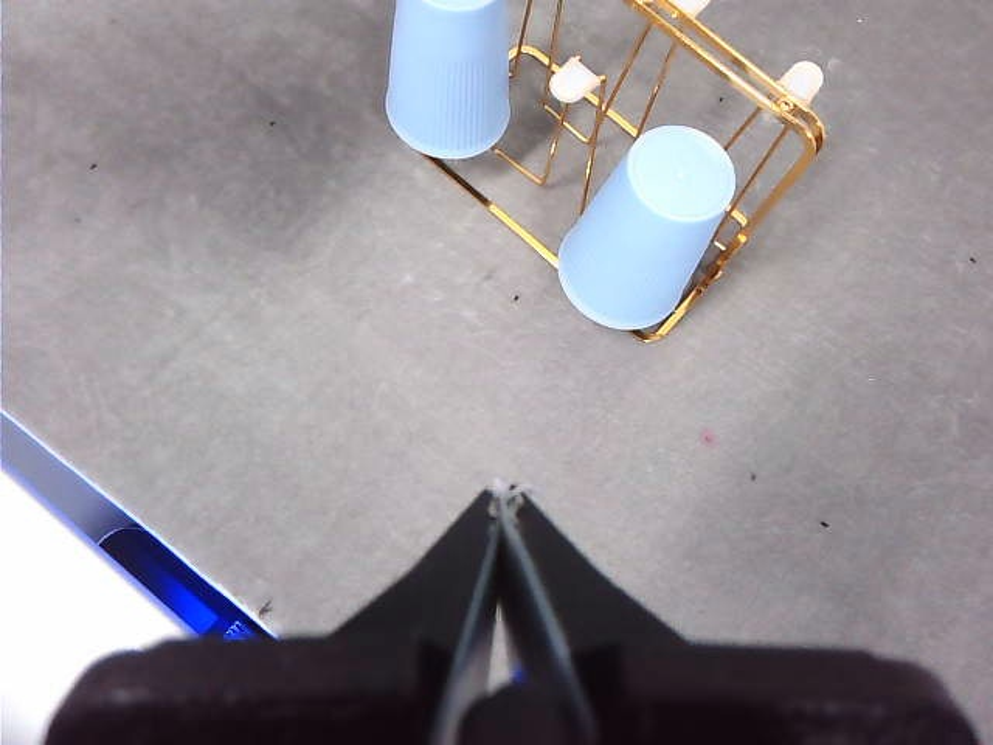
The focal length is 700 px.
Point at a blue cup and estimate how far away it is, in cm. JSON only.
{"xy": [632, 252], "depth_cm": 37.4}
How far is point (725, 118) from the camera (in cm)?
54.4
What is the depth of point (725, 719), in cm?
5.4
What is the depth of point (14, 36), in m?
0.49
